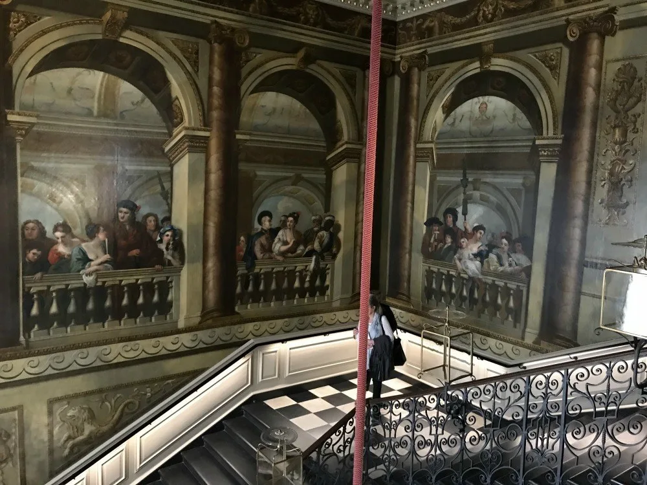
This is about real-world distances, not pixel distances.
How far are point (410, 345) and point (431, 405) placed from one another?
1629 millimetres

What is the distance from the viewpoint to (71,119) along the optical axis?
6.73 metres

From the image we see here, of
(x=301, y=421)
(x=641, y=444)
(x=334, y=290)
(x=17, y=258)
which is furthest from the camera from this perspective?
(x=334, y=290)

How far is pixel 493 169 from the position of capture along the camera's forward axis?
793 centimetres

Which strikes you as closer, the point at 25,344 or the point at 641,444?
the point at 641,444

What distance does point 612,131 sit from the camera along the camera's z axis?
6.48 metres

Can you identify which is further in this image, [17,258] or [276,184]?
[276,184]

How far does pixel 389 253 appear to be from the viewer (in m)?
9.85

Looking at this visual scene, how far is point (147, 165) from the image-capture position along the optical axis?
24.1 feet

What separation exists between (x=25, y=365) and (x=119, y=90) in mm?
3743

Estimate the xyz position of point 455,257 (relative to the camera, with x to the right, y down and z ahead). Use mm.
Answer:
(2144, 236, 8547)

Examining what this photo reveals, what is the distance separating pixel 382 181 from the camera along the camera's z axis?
9.74m

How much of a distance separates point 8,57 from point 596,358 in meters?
7.24

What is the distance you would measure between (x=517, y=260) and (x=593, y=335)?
144 cm

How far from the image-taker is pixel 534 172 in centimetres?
737

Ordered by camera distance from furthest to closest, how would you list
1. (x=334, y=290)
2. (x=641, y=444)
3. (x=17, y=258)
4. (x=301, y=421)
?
(x=334, y=290), (x=301, y=421), (x=17, y=258), (x=641, y=444)

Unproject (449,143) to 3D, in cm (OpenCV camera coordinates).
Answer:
(207, -163, 864)

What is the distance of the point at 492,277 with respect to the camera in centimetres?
796

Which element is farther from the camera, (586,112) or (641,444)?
(586,112)

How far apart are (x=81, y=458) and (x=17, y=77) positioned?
16.3ft

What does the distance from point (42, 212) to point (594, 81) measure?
7.14 m

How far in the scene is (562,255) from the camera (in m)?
7.04

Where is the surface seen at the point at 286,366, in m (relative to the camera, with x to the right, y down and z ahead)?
(-0.63, 2.09, 8.91)
